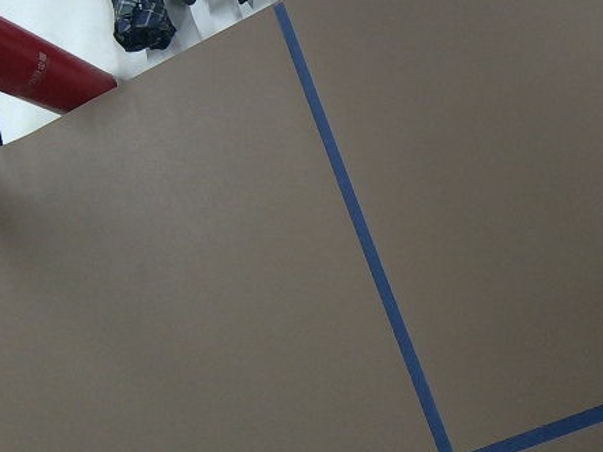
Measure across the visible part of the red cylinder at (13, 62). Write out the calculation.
Actual size: about 5.9 cm
Edges: (0, 89), (28, 32)
Apparent size = sqrt((28 - 0)^2 + (89 - 32)^2) = 64 px
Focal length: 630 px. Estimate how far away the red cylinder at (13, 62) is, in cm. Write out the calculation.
Depth = focal length * actual size / apparent size = 630 * 5.9 / 64 = 58.1 cm
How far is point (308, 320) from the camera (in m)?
0.50
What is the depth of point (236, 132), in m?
0.55
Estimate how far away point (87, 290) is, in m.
0.56
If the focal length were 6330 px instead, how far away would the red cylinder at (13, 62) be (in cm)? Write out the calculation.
Depth = focal length * actual size / apparent size = 6330 * 5.9 / 64 = 583.5 cm
